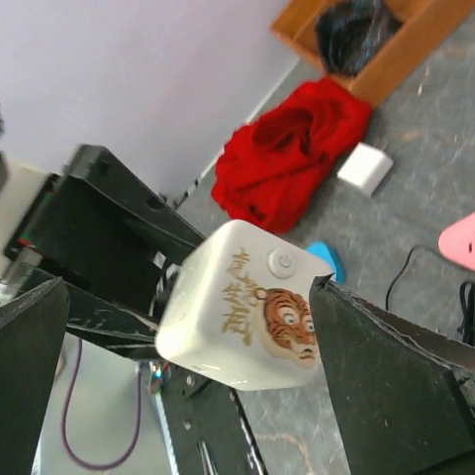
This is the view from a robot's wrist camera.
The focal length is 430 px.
In an upside-down mirrored copy of this picture, flipped only top to bottom, which half holds the white charger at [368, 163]: left or right?
Right.
If you had to nudge the white charger out of the gripper's reach, which direction, left or right, in the camera frame would you nudge it?
Right.
